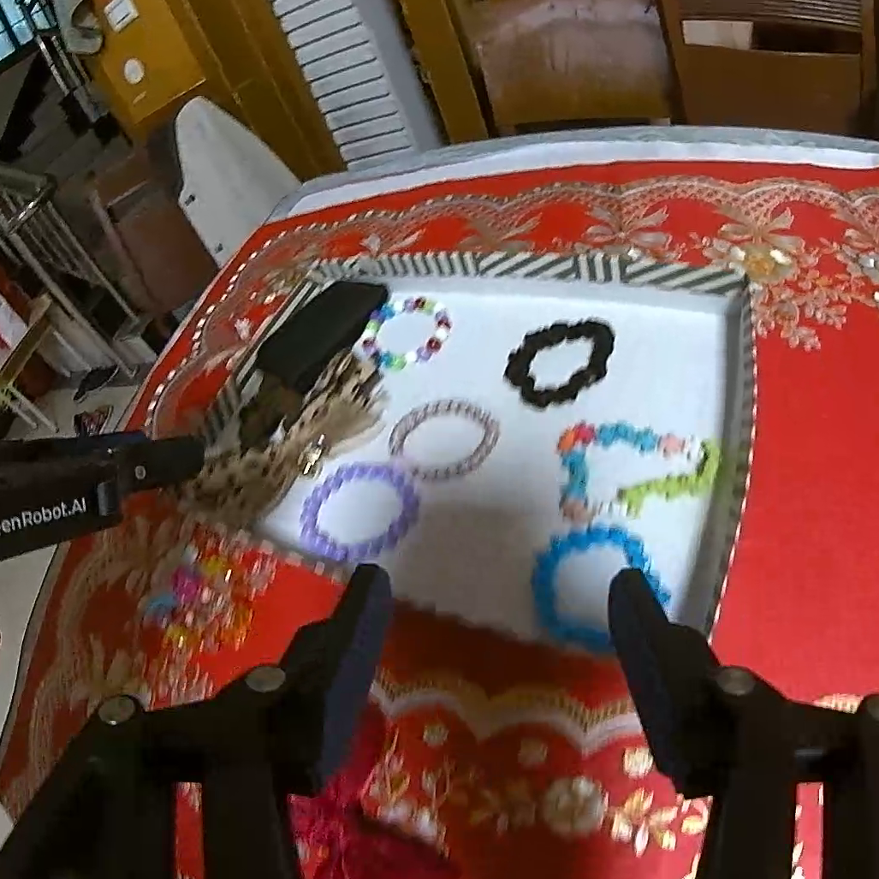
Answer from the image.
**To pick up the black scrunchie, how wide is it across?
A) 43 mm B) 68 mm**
B)

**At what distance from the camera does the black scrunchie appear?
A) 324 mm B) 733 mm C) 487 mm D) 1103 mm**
A)

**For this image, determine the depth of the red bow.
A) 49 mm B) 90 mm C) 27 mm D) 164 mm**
D)

